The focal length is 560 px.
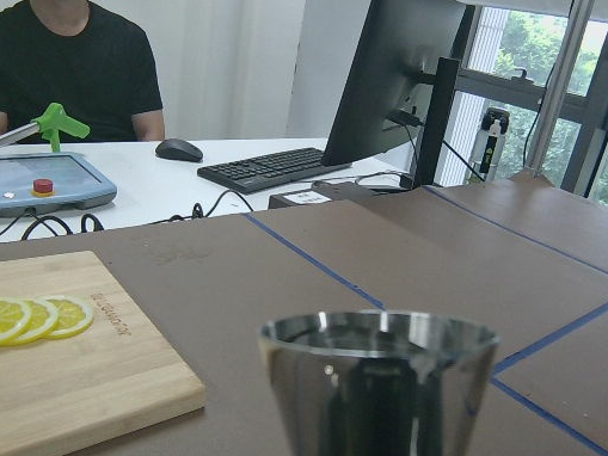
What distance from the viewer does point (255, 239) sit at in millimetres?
695

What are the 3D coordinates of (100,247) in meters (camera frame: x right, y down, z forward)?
(-0.219, 0.021, 0.608)

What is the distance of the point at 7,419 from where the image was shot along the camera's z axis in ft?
1.122

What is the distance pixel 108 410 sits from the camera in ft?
1.192

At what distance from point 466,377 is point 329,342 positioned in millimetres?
44

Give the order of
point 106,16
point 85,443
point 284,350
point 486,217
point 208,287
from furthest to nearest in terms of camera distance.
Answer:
1. point 106,16
2. point 486,217
3. point 208,287
4. point 85,443
5. point 284,350

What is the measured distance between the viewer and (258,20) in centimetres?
241.8

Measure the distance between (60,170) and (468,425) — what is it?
1.042m

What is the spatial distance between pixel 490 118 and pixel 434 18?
0.316 m

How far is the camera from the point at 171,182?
1.150 metres

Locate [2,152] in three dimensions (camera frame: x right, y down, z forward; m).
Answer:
(-0.571, -0.144, 1.073)

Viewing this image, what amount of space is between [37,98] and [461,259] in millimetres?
1174

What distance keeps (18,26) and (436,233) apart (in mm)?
1174

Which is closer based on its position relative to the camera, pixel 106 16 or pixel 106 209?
pixel 106 209

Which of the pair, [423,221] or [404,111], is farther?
[404,111]

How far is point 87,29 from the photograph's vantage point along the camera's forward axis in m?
1.459

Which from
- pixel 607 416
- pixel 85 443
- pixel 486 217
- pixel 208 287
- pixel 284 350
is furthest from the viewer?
pixel 486 217

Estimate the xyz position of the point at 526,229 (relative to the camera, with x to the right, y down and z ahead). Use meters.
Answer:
(0.370, 0.003, 0.913)

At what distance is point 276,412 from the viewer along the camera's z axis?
411mm

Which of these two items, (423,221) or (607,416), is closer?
(607,416)

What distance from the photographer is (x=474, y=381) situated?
99 mm

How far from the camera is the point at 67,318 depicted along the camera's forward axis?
44.4 centimetres

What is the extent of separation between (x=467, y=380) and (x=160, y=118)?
1.591 m
